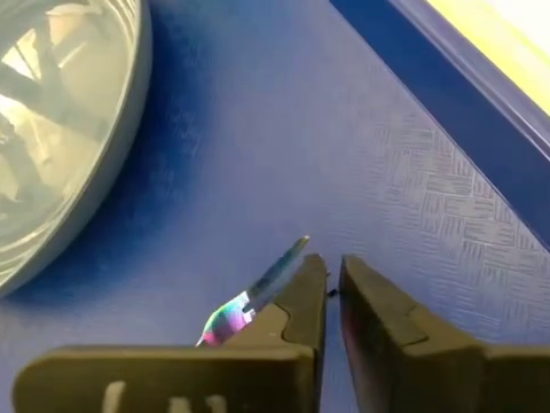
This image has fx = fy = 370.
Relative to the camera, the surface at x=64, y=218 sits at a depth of one hundred seventy-one millimetres.
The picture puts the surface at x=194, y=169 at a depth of one hundred ninety-two millimetres.
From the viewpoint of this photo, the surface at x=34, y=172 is two hundred thirty-three millimetres away.
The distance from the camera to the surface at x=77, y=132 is two hundred twenty-eight millimetres.
